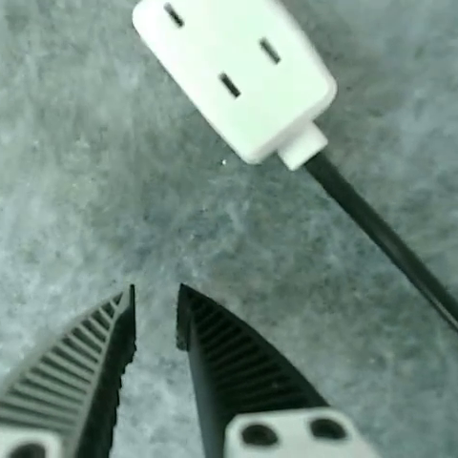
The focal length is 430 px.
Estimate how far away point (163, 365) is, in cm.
13.7
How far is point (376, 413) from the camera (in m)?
0.130
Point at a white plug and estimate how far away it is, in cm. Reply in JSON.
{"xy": [239, 56], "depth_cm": 10.1}
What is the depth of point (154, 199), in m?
0.130
